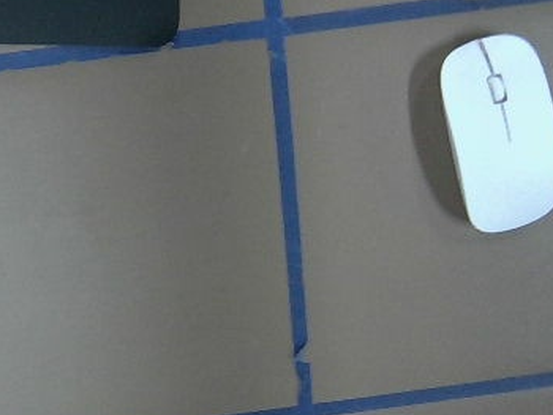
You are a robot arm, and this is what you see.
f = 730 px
Query: Measure the straight-line distance from the spot at pixel (345, 390) to the mouse near (503, 130). Use inches. A rough figure will do. Use a full sentence.
Result: A string stretched from the spot at pixel (345, 390) to the mouse near (503, 130) would measure 7in.
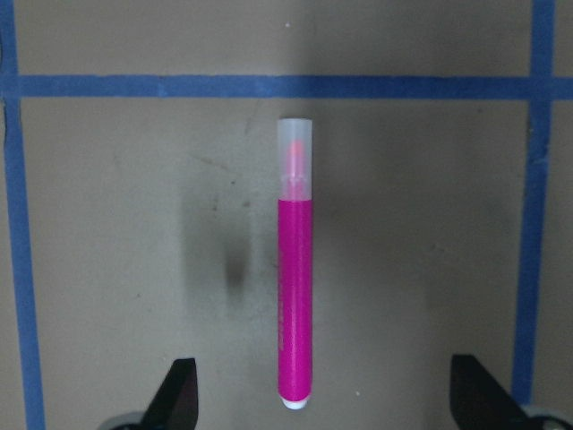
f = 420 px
Query: Measure the straight-line distance from the spot at pixel (22, 235) to the spot at pixel (275, 192). Use inches. A rough figure will do. Use a full sentence.
Result: A string stretched from the spot at pixel (22, 235) to the spot at pixel (275, 192) would measure 5in.
